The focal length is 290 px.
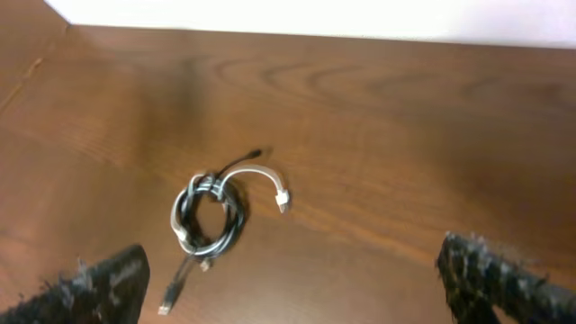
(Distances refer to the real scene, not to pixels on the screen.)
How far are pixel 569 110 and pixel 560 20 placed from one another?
121 millimetres

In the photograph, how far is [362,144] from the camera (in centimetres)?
43.1

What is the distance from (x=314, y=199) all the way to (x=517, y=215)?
0.244 meters

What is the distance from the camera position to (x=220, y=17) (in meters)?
0.603

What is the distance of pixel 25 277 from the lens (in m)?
0.512

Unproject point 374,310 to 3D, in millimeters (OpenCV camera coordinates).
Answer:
(107, 178, 345)

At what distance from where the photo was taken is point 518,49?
1.379 ft

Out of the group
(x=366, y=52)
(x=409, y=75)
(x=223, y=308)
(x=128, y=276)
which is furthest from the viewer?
(x=366, y=52)

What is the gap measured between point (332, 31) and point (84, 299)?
21.77 inches

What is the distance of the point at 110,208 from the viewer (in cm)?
51.9

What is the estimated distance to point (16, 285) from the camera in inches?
20.08

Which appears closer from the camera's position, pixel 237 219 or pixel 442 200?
pixel 442 200

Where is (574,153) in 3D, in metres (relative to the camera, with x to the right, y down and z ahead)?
(0.349, -0.009, 0.349)

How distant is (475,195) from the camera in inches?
14.25

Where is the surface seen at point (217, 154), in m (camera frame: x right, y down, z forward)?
(-0.116, -0.011, 0.498)

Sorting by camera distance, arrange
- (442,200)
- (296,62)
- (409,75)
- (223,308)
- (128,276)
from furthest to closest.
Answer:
(296,62)
(409,75)
(223,308)
(442,200)
(128,276)

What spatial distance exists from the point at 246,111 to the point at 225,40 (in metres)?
0.192

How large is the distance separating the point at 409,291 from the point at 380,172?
0.153 m

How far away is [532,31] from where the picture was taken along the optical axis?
407 millimetres

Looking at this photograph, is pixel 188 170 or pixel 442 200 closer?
pixel 442 200

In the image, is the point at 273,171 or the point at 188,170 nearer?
the point at 273,171

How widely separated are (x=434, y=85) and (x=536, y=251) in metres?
0.248

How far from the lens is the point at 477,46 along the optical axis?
441 mm
